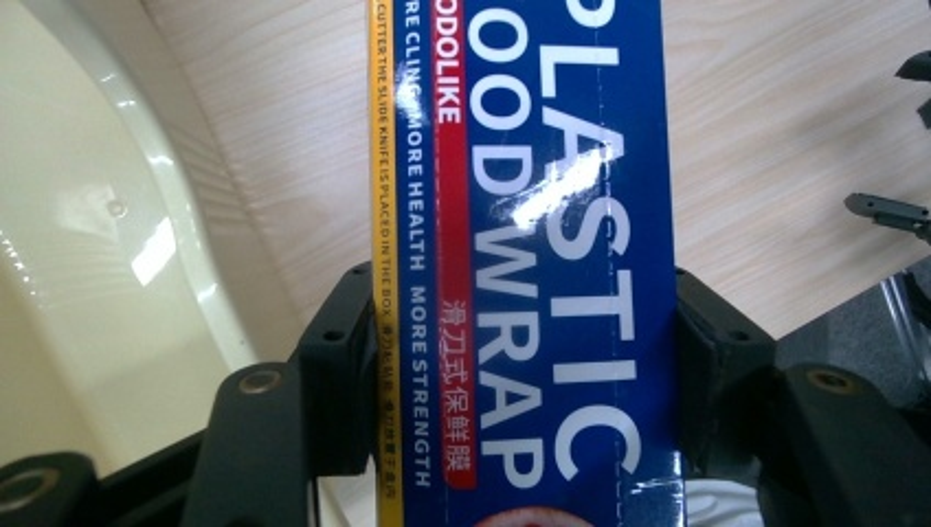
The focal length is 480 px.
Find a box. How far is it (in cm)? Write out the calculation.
Location: (521, 209)
Opposite edges: (373, 266), (672, 260)
Size in pixels = √((672 − 373)² + (266 − 260)²) = 299 px
Physical size ≈ 5.3 cm
Distance = focal length × physical size ÷ size in pixels = 480 × 5.3 ÷ 299 = 8.5 cm
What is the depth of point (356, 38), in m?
0.304
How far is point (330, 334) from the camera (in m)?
0.073
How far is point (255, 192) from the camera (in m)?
0.300
